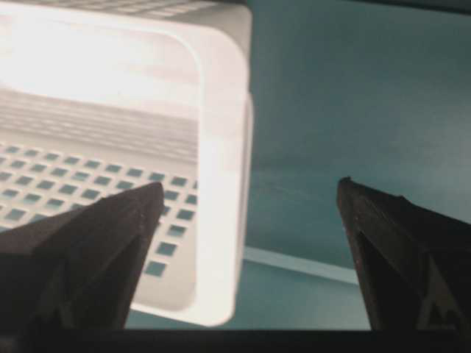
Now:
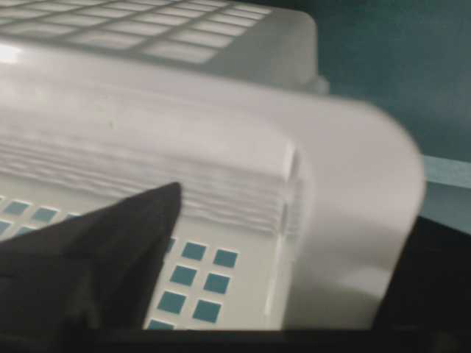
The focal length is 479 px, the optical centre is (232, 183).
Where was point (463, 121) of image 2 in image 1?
[329, 242]
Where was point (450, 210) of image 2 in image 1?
[329, 287]
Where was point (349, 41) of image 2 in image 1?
[266, 199]
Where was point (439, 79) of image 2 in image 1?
[314, 220]
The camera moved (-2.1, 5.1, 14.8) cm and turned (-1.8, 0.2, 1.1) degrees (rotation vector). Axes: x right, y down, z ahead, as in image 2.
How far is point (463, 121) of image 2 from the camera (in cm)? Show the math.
In image 1: (329, 242)
Lens distortion: small
With the camera's turn undone = (329, 242) rotated by (1.8, -0.2, -1.1) degrees = (328, 225)
Disparity in x = 328 - 463 = -135 px
Pixels from centre = 328 - 232 = 96 px
Depth = (focal length * move right - pixels from centre * move ahead) / disparity = (479 * (-2.1) - 96 * 14.8) / (-135) = (-1005.9 - 1420.8) / (-135) = -2426.7 / (-135) = 18.0 cm
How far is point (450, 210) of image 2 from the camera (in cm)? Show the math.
In image 1: (329, 287)
Lens distortion: small
With the camera's turn undone = (329, 287) rotated by (1.8, -0.2, -1.1) degrees = (328, 269)
Disparity in x = 328 - 450 = -122 px
Pixels from centre = 328 - 232 = 96 px
Depth = (focal length * move right - pixels from centre * move ahead) / disparity = (479 * (-2.1) - 96 * 14.8) / (-122) = (-1005.9 - 1420.8) / (-122) = -2426.7 / (-122) = 19.9 cm
